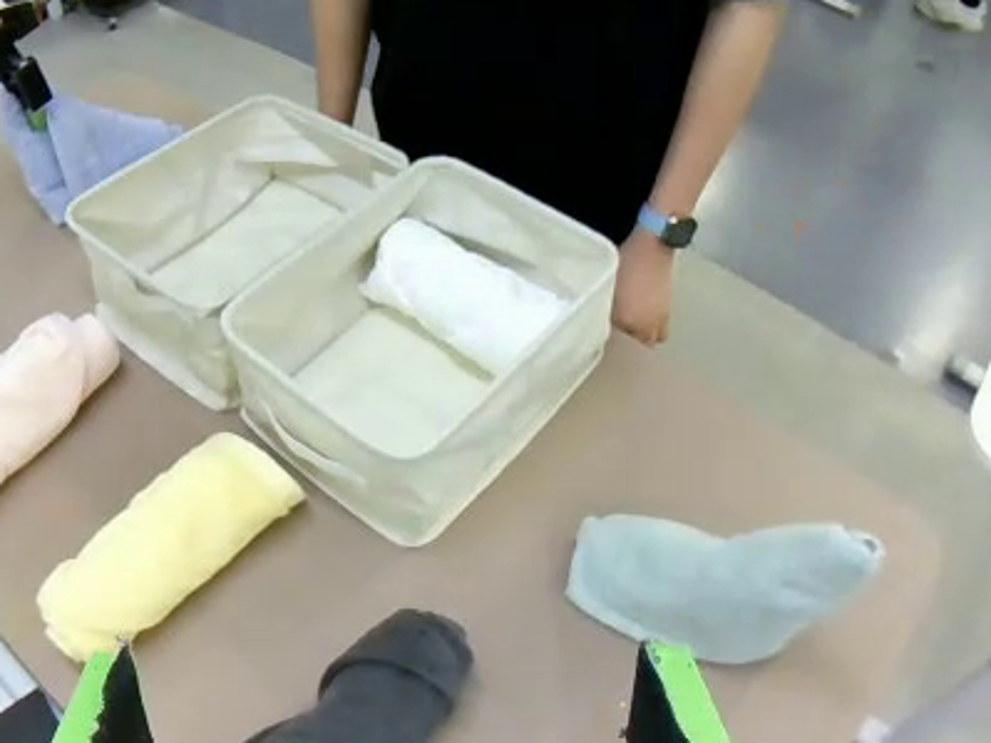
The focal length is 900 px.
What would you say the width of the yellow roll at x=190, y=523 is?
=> 81 mm
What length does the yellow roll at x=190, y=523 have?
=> 224 mm
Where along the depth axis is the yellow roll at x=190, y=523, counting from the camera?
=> 677 mm
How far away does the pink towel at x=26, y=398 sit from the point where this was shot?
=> 761 mm
